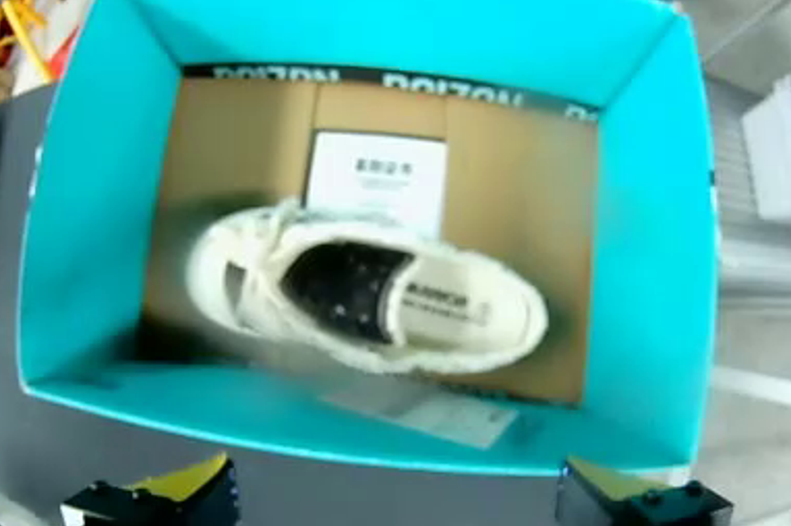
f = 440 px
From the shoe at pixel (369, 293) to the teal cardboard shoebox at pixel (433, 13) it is 19.9 cm.
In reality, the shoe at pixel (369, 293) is 8.5 cm wide.
